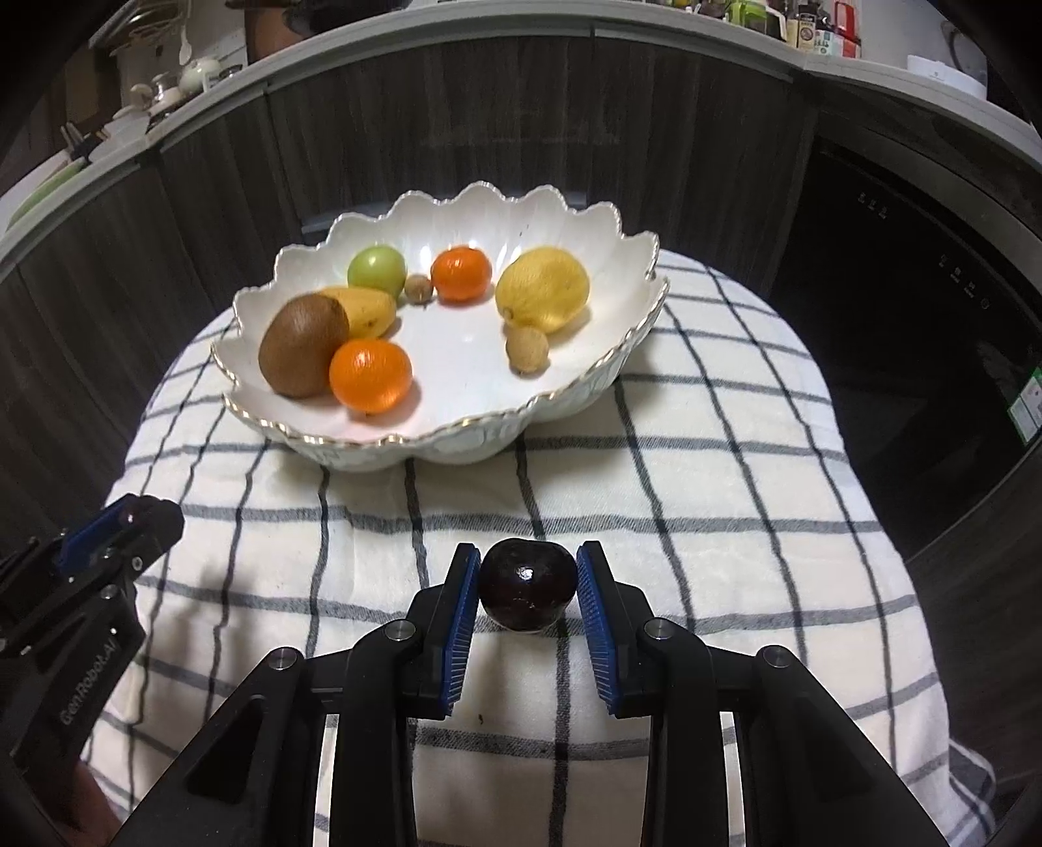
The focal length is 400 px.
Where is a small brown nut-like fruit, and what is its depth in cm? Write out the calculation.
Location: (526, 345)
Opposite edges: (526, 327), (526, 373)
Span in pixels = 373 - 327 = 46 px
Physical span ≈ 2.7 cm
Distance from the camera = focal length · physical span / span in pixels = 400 · 2.7 / 46 = 23.5 cm
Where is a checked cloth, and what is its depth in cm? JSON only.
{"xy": [710, 477], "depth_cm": 20.0}
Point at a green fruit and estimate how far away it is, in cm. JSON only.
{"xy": [378, 266], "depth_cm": 26.3}
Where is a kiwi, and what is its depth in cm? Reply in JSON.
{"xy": [305, 333], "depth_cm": 19.0}
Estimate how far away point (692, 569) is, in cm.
16.9
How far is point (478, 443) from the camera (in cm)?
15.6
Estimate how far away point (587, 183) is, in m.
0.600
